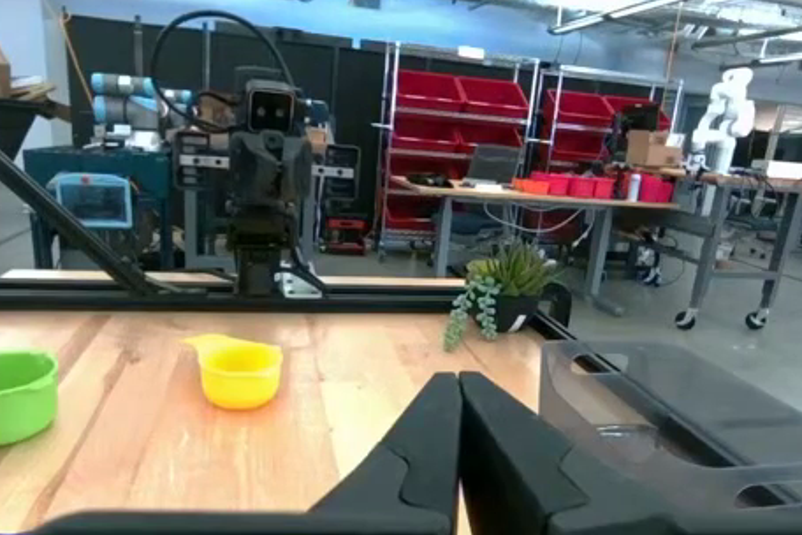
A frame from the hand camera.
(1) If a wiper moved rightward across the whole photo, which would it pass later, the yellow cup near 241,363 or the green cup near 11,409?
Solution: the yellow cup
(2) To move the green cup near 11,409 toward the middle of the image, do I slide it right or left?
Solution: right
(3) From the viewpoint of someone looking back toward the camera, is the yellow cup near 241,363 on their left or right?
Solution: right
